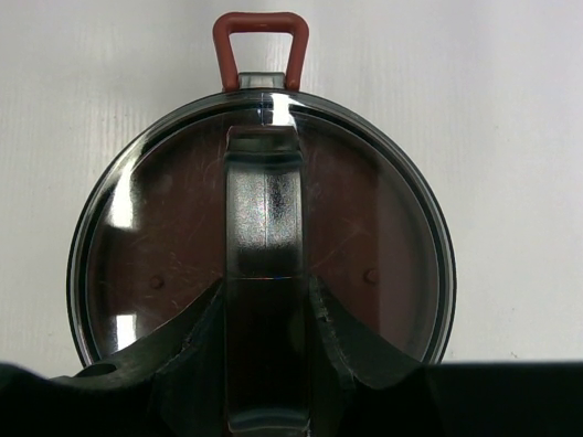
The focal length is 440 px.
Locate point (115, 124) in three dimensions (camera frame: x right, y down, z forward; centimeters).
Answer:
(-13.2, -7.1, 32.6)

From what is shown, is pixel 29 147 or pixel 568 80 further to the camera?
pixel 568 80

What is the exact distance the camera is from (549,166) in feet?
1.151

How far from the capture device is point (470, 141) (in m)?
0.346

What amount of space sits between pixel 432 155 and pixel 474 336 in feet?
0.477

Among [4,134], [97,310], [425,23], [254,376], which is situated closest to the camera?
[254,376]

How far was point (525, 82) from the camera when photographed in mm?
352

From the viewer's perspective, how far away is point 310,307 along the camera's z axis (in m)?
0.113

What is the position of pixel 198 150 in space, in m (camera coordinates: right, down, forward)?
(-0.034, -0.025, 0.159)

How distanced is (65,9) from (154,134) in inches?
9.62

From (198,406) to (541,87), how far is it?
1.236 feet

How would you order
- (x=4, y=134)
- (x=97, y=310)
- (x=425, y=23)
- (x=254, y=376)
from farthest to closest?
(x=425, y=23)
(x=4, y=134)
(x=97, y=310)
(x=254, y=376)

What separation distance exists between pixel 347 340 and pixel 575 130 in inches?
14.02

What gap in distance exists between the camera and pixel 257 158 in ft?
0.415

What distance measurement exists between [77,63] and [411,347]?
31.0 cm

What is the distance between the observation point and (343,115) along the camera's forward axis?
0.161 metres

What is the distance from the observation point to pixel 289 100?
159 millimetres

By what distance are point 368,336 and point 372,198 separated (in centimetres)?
8.0

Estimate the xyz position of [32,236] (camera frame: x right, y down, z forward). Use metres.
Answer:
(-0.192, 0.013, 0.317)

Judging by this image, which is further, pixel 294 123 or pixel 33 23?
pixel 33 23

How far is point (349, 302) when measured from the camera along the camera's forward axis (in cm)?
16.4

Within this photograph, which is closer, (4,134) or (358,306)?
(358,306)

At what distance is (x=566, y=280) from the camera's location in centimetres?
34.8
